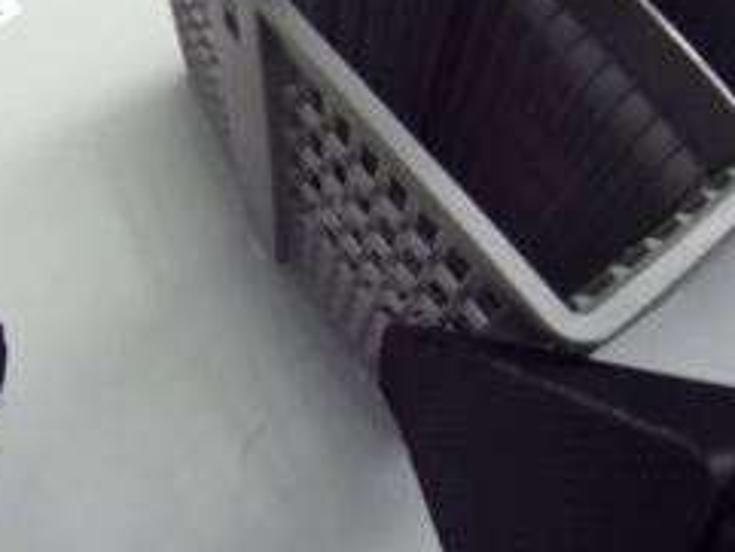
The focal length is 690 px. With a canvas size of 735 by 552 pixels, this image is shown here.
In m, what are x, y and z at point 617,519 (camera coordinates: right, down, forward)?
(0.025, 0.023, 0.061)

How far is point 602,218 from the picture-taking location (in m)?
0.140

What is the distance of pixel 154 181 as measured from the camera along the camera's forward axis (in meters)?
0.208

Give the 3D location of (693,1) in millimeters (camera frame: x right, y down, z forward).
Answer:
(89, -66, 157)

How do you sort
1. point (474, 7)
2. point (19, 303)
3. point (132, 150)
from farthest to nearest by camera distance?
point (132, 150) > point (19, 303) > point (474, 7)

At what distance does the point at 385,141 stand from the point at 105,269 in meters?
0.137

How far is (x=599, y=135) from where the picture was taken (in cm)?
13.0

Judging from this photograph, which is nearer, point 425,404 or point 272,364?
point 425,404

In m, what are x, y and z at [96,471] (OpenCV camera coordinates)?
(-0.072, 0.056, 0.176)

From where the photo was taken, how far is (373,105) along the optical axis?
0.290 feet

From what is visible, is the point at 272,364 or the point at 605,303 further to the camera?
the point at 272,364

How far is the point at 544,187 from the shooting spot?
154mm

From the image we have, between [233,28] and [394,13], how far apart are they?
4.2 centimetres

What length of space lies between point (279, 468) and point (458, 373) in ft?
0.345

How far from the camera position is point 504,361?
8.3cm

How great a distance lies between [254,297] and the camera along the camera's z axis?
199 mm

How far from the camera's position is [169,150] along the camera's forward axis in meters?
0.212

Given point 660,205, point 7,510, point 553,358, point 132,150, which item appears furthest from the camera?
point 132,150

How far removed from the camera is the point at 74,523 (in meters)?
0.171

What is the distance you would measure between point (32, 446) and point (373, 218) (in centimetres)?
12.9

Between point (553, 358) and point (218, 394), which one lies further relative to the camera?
point (218, 394)

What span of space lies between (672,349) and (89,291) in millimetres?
181
